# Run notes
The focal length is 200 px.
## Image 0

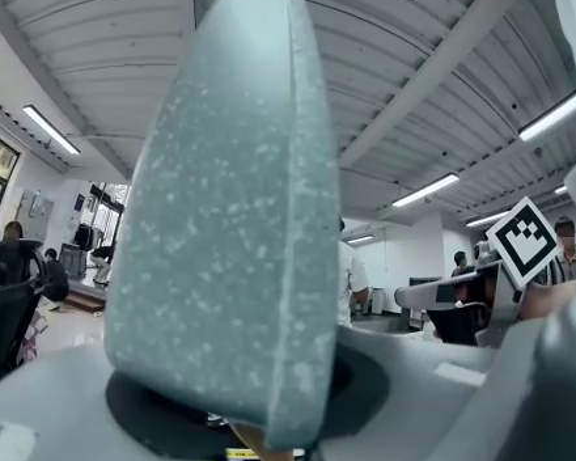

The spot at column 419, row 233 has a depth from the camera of 4.84 metres.
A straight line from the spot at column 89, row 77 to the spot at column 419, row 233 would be 6.89 metres long.
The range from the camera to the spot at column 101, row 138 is 1.96 metres.
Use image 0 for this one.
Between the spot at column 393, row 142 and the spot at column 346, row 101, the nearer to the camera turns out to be the spot at column 346, row 101.
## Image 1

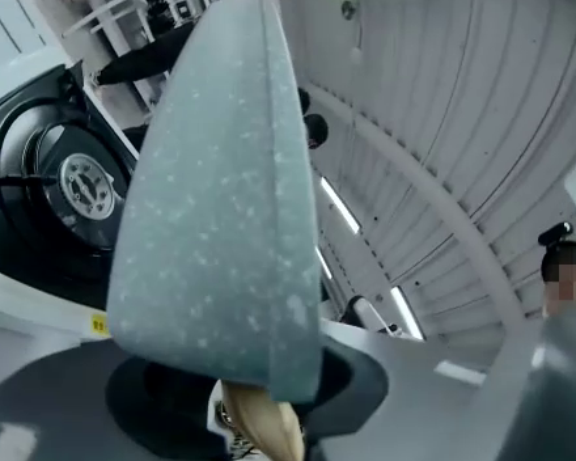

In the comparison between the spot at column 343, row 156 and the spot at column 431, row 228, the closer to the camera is the spot at column 431, row 228.
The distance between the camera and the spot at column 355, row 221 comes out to 3.24 metres.
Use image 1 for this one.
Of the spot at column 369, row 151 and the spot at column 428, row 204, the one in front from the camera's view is the spot at column 428, row 204.
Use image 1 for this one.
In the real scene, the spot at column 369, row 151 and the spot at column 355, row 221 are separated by 1.12 metres, point to point.
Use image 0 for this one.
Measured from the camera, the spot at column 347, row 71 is 1.54 metres away.
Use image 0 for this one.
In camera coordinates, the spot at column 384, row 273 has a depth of 5.67 metres.
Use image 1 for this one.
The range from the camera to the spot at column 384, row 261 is 3.58 metres.
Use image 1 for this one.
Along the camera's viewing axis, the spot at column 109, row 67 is 0.93 metres out.
